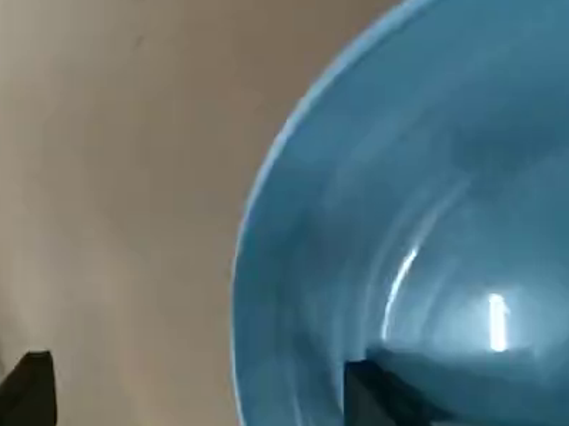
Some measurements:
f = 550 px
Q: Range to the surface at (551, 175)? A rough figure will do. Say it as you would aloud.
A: one hundred two millimetres
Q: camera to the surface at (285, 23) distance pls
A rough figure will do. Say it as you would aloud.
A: one hundred thirty-six millimetres
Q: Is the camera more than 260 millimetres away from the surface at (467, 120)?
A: no
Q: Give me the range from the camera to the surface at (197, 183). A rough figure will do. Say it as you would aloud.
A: one hundred eighty-three millimetres
